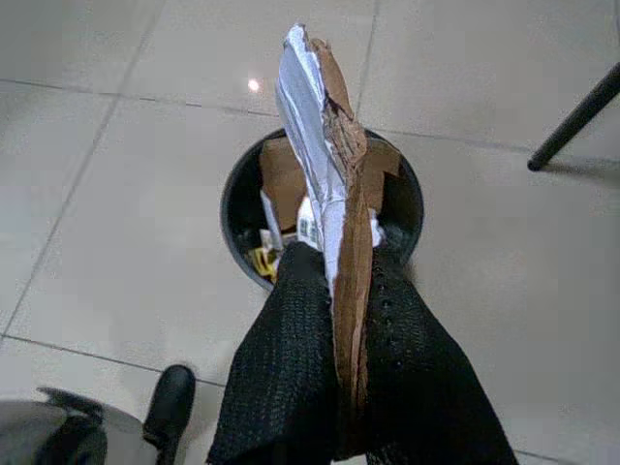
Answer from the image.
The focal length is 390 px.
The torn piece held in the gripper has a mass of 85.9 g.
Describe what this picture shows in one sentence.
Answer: A black gripper holds a long, torn brown and white piece above a round black bin with scraps in it, on a pale floor.
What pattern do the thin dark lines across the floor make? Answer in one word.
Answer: Grid
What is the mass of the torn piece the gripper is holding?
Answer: Its mass is 85.9 g.
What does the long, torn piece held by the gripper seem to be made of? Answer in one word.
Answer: Cardboard
How far from the camera would you say the spot at pixel x=82, y=121 is? I need it in mm. Roughly is fine.
Answer: Approximately 866 millimetres
Which one's nearer, the torn cardboard strip seen at x=325, y=136 or the spot at pixel x=111, y=131?
Answer: The torn cardboard strip seen at x=325, y=136
